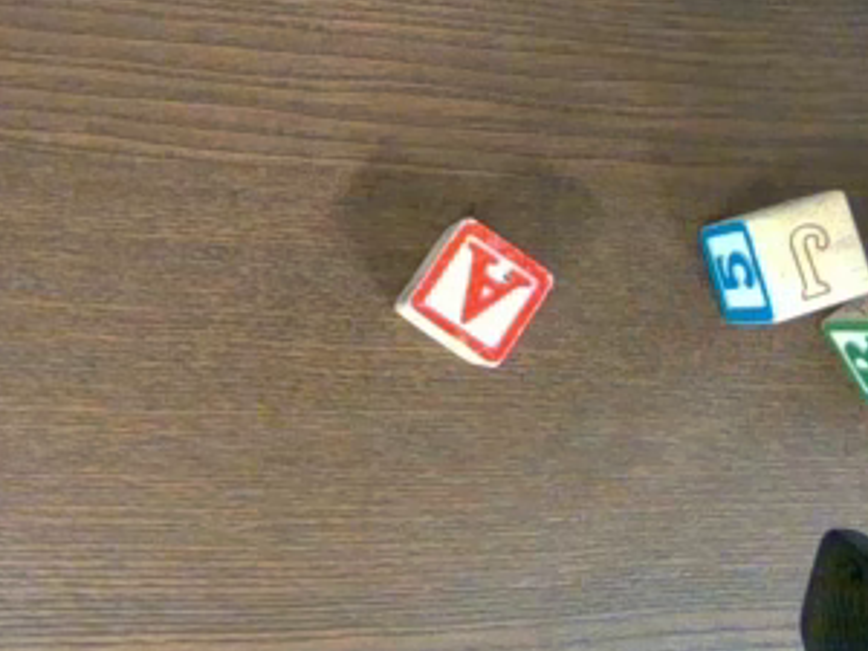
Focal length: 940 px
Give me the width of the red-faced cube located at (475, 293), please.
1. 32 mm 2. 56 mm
1. 32 mm
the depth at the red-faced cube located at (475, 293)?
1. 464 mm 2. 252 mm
2. 252 mm
